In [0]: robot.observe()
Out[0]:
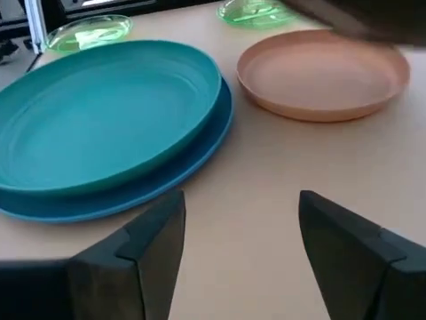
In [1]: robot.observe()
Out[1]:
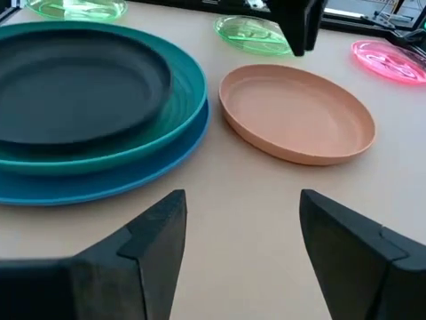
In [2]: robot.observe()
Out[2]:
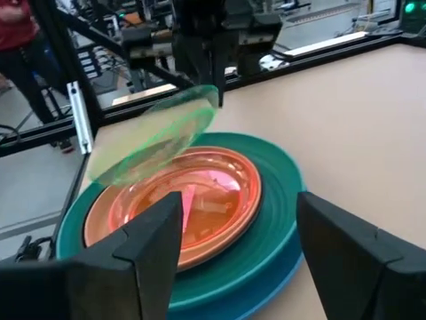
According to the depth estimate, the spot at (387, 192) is 29.4 centimeters from the camera.
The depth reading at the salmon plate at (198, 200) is 30.5 centimeters.
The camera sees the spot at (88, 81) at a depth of 58.9 centimeters.
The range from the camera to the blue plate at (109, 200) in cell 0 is 22.0 centimeters.
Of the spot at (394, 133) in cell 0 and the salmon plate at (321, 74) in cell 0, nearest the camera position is the spot at (394, 133) in cell 0.
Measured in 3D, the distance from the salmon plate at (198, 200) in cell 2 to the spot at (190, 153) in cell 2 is 7.9 centimeters.
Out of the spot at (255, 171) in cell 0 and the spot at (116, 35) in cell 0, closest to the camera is the spot at (255, 171) in cell 0.
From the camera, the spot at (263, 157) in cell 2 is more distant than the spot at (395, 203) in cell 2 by 6.0 centimeters.
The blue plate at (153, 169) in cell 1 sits 22.8 centimeters from the camera.
